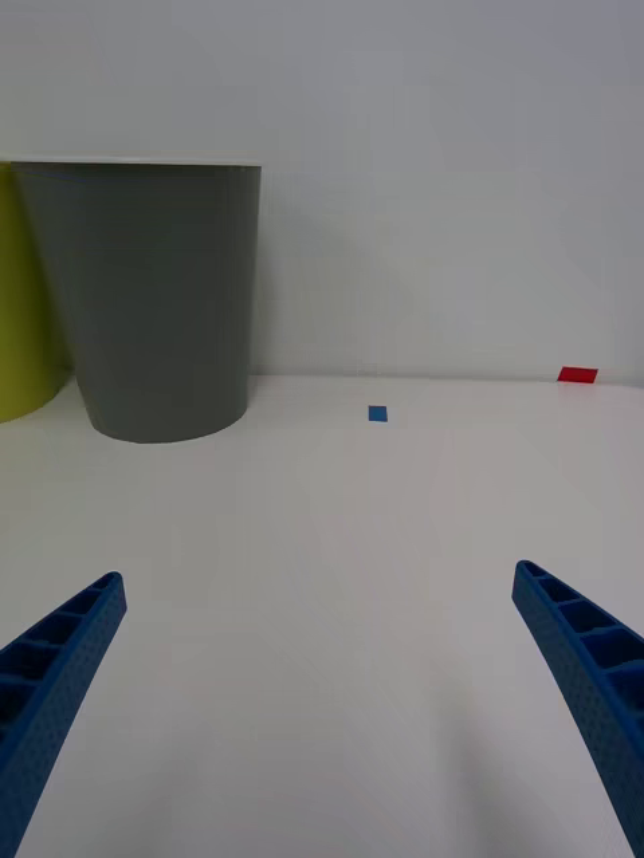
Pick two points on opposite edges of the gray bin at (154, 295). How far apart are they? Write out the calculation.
Actual span ≈ 22.9 cm
Opposite edges: (132, 441), (136, 164)
Span in pixels = √((136 − 132)² + (441 − 164)²) = 277 px
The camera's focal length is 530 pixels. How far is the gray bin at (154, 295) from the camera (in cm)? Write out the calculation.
Distance = focal length × actual span ÷ span in pixels = 530 × 22.9 ÷ 277 = 43.8 cm
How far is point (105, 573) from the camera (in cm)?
32.2
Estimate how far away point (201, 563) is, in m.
0.332
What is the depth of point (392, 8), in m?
0.465
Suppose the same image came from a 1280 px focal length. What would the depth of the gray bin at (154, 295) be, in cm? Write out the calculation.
Distance = focal length × actual span ÷ span in pixels = 1280 × 22.9 ÷ 277 = 105.8 cm
